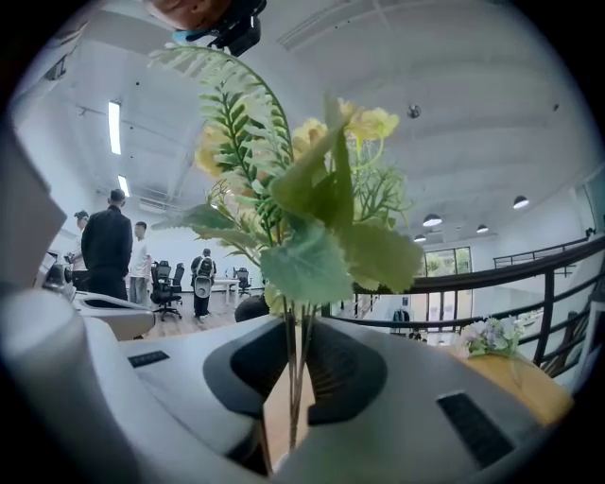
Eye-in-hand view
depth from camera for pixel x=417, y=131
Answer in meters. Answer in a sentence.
From the lens, pixel x=417, y=131 is about 1.976 m away.
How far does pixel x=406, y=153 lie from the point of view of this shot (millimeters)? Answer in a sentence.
Relative to the camera, pixel x=406, y=153 sits at a depth of 2574 mm.
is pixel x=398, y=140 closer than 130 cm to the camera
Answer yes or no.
No.
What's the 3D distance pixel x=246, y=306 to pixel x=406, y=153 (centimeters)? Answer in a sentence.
The actual distance between pixel x=246, y=306 and pixel x=406, y=153 is close to 453.4 cm.
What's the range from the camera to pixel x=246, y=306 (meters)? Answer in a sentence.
Looking through the camera, pixel x=246, y=306 is about 2.030 m away.
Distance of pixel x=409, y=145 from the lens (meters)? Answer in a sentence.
Along the camera's viewing axis, pixel x=409, y=145 is 2.333 m out.
